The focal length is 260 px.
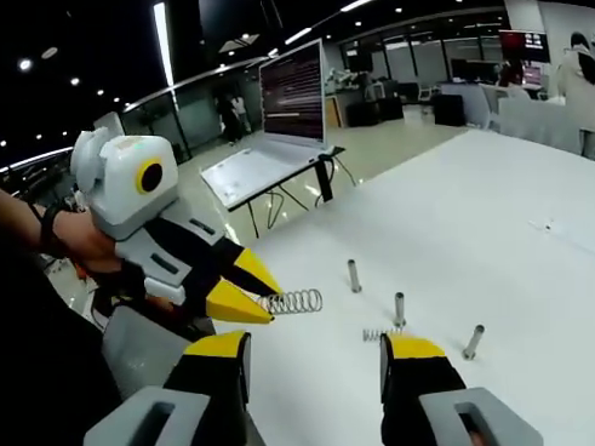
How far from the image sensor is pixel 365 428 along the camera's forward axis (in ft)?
0.65

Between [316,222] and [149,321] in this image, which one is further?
[316,222]

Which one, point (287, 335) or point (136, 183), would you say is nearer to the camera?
point (136, 183)

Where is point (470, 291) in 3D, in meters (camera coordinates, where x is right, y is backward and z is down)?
(0.247, -0.298, 0.098)

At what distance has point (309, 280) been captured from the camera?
0.43m

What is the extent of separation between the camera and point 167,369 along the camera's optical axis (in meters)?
0.23

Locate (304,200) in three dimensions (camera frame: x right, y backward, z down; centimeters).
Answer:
(7.2, -255.1, -22.3)

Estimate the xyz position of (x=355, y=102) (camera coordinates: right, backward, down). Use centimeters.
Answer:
(115.3, -469.2, -244.2)

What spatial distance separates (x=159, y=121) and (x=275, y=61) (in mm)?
5906

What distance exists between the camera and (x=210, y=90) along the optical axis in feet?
17.16

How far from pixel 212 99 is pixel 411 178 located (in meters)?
5.93

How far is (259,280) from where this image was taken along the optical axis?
0.19 m

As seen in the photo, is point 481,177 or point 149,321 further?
point 481,177

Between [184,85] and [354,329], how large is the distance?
6.37 metres

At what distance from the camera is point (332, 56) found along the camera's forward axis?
503.8 centimetres

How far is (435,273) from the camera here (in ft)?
1.16

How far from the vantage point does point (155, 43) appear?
3377 millimetres

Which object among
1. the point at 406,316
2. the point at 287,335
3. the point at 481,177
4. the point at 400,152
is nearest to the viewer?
the point at 406,316

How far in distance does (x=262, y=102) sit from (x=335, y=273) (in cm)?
59.6

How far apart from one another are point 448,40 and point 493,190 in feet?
17.64

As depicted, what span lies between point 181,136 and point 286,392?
6267 mm

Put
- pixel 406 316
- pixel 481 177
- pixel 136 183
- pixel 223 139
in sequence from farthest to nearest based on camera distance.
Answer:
1. pixel 223 139
2. pixel 481 177
3. pixel 406 316
4. pixel 136 183

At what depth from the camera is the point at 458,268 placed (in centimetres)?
34.2
